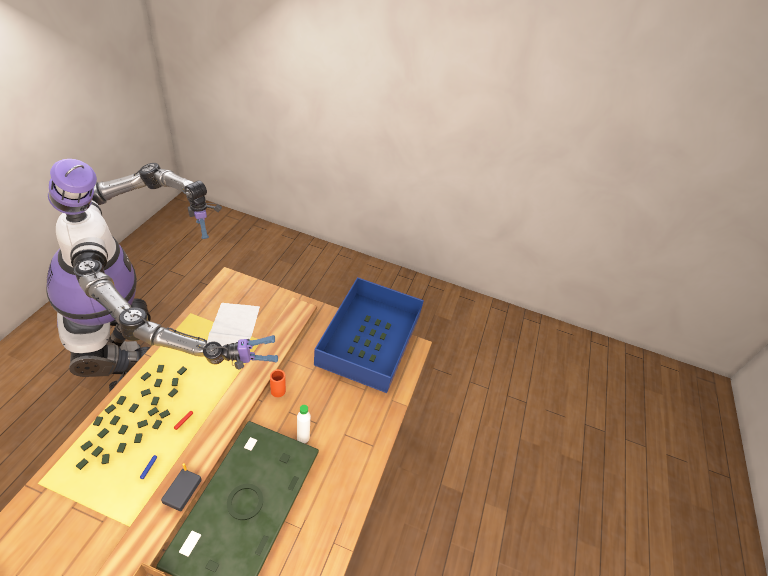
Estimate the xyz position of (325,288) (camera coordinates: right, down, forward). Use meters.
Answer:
(-0.412, 0.004, 3.500)

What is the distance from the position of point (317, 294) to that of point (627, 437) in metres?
2.15

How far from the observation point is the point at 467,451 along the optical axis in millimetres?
2766

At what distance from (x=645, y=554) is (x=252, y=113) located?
3429mm

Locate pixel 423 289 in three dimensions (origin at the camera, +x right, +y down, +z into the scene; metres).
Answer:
(0.287, 0.011, 3.617)

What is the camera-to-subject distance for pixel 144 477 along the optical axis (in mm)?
1720

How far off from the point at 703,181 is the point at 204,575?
2.89m

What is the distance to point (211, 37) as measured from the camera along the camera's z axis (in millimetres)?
3062

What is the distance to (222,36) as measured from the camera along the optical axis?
303.3 centimetres

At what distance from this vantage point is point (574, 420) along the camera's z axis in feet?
9.83

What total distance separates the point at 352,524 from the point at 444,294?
2118 mm

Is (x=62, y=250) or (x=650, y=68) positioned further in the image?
(x=650, y=68)

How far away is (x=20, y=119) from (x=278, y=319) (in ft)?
5.69

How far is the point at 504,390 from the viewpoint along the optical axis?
3.08 metres

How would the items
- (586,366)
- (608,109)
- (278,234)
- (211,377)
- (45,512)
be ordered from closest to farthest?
(45,512) → (211,377) → (608,109) → (586,366) → (278,234)

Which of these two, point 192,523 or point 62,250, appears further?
point 62,250

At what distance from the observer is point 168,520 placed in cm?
162.7

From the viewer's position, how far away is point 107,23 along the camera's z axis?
285.6 cm

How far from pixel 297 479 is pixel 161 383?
0.69 m

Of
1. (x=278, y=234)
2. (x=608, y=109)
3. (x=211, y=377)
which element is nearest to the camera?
(x=211, y=377)

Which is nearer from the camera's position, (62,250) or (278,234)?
(62,250)

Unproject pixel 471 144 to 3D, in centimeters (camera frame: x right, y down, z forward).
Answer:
(51.7, -84.8, 293.7)

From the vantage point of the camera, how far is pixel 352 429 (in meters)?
1.96
